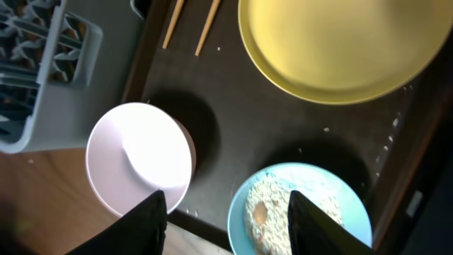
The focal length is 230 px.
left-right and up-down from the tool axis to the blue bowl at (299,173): Right 7.6 centimeters, down 7.0 centimeters
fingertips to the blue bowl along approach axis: 12.1 centimeters
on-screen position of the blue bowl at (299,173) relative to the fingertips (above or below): Above
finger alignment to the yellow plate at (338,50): Right 11.2 centimeters, up 4.6 centimeters
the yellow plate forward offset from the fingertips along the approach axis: 16.6 centimeters
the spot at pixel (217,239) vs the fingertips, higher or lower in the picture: Lower
